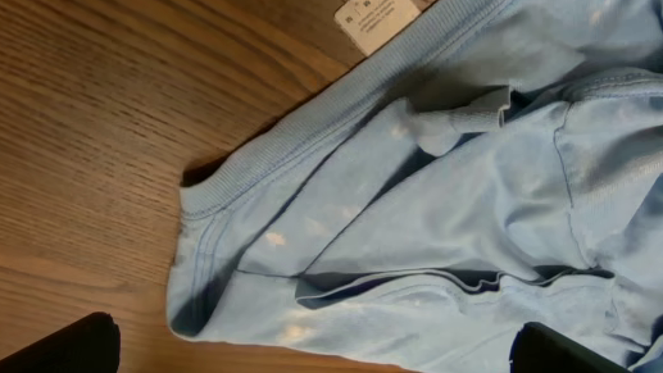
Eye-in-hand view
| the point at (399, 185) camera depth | 20.2 centimeters |
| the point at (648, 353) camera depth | 30.9 centimeters |
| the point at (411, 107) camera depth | 17.0 centimeters |
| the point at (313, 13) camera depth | 16.0 centimeters |
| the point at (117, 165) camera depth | 18.6 centimeters |
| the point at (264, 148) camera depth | 18.6 centimeters |
